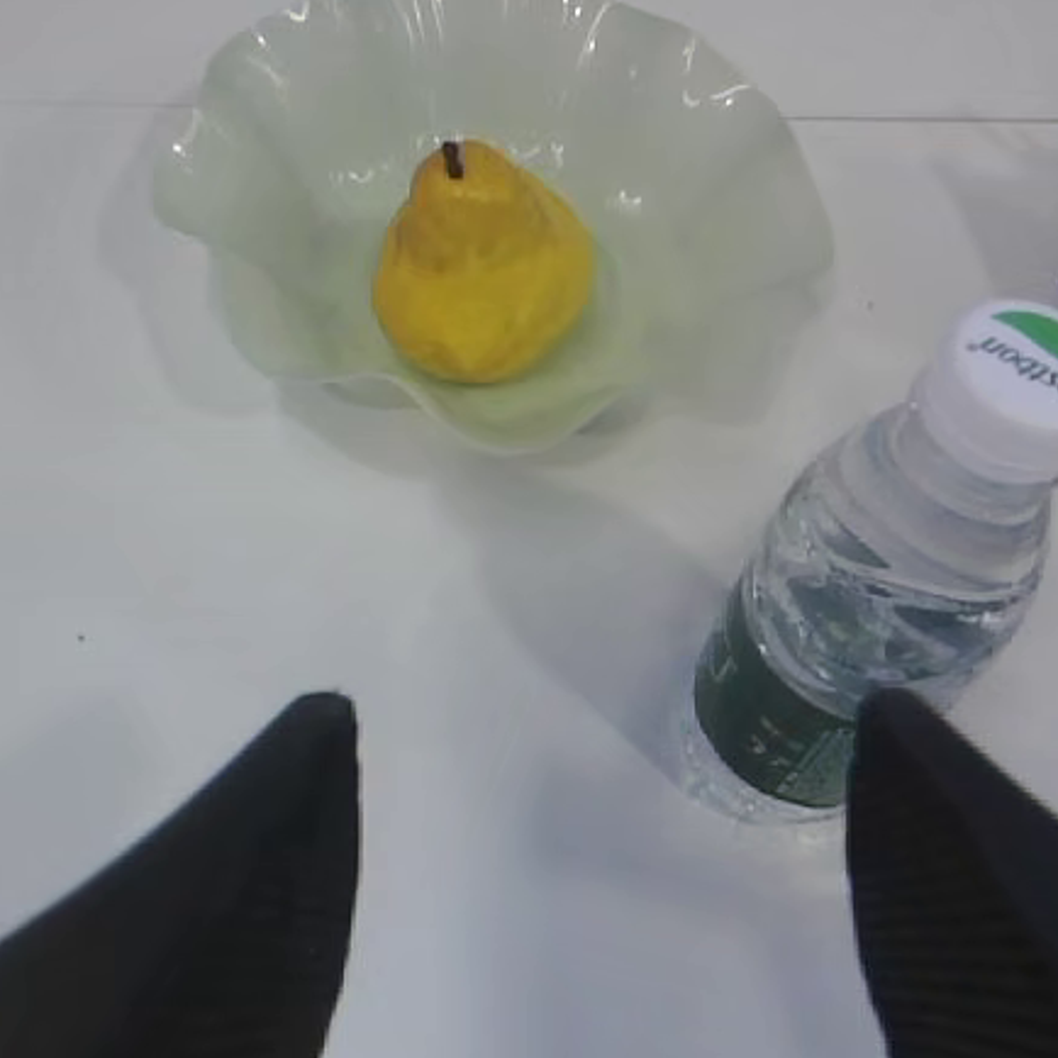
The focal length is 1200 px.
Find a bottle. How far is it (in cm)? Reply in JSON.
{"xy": [893, 571], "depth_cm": 24.3}
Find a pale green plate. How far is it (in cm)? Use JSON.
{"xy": [325, 103], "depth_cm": 43.3}
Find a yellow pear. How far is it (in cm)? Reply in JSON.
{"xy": [481, 286], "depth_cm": 36.6}
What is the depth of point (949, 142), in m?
0.53
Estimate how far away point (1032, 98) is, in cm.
55.4
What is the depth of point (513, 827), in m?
0.33
